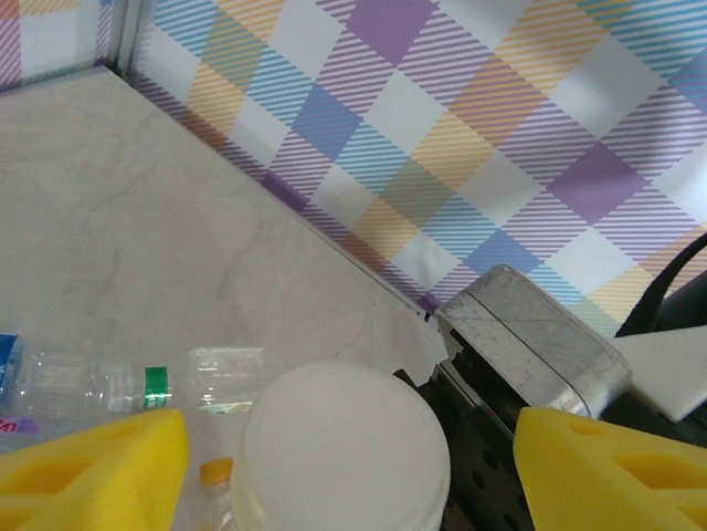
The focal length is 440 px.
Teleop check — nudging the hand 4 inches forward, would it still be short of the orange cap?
Yes
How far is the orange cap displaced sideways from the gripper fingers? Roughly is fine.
Left 5 inches
